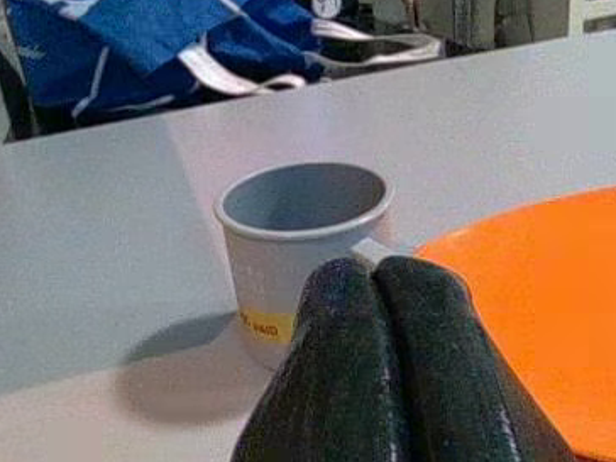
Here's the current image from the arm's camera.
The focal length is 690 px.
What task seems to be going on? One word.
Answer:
Grasping
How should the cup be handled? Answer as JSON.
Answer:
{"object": "mug", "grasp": "handle", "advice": "close gently on the handle and keep it upright while lifting"}
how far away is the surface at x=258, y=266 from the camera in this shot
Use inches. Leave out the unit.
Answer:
11.5
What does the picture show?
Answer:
A dark two-fingered gripper reaches toward the handle of a light grey mug on a pale table, with a round orange object to the right and a blue bag behind.
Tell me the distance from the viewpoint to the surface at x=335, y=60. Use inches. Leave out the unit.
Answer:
35.1
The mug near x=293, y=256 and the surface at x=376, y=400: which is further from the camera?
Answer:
mug near x=293, y=256
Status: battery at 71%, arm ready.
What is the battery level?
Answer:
71%
